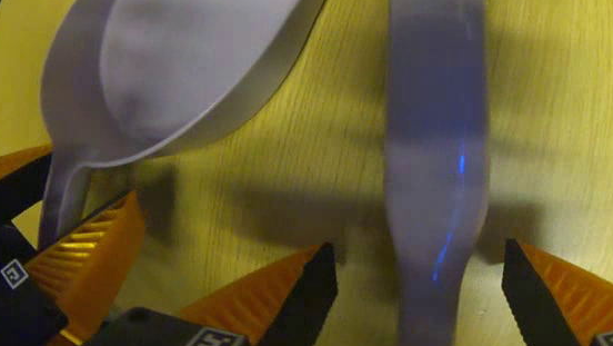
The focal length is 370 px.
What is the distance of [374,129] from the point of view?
0.528 feet

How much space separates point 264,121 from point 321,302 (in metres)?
0.10

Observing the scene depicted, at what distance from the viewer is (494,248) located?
0.473 ft

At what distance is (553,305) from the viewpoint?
82 millimetres

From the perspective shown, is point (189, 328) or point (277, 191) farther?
point (277, 191)

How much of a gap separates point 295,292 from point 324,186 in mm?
69

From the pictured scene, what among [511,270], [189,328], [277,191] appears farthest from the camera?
[277,191]

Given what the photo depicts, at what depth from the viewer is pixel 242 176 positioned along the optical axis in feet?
0.62

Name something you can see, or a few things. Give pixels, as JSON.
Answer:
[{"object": "small broom", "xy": [434, 89]}]

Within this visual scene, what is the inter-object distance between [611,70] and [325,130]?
0.15m

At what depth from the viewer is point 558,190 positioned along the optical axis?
13.1 cm

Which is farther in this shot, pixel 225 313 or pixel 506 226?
pixel 506 226

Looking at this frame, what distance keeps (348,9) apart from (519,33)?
88mm

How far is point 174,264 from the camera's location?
21.4 cm

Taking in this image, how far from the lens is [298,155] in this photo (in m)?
0.18

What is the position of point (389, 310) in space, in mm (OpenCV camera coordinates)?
(36, 81, 166)

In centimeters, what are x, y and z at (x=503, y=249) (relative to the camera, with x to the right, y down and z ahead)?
(8.7, 4.4, 14.2)

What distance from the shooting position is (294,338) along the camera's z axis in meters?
0.10
